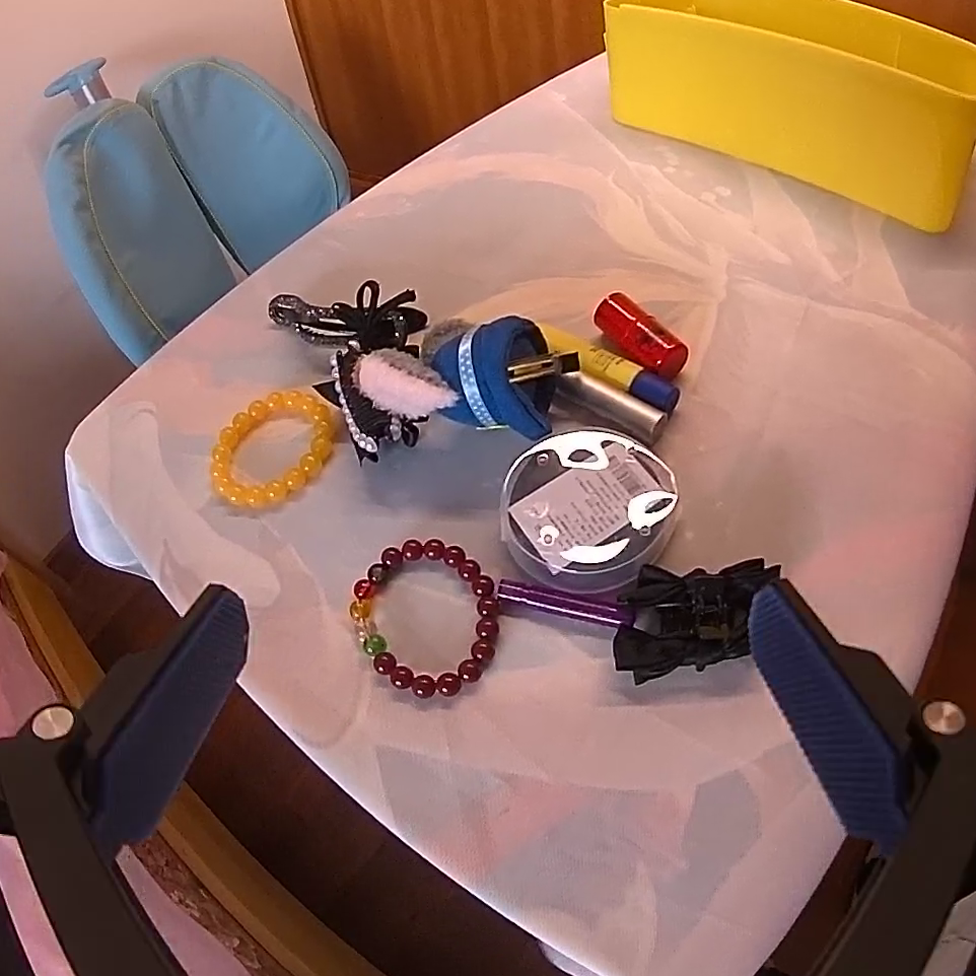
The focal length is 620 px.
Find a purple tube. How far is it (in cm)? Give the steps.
Location: (516, 593)
Opposite edges: (497, 589), (631, 619)
Apparent span = sqrt((631 - 497)^2 + (619 - 589)^2) = 137 px
True span: about 5.7 cm
Depth = focal length * true span / apparent span = 620 * 5.7 / 137 = 25.8 cm
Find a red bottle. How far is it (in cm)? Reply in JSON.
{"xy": [624, 322], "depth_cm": 33.0}
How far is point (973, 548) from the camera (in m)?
0.883
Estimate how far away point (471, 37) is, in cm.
85.7
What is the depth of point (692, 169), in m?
0.466
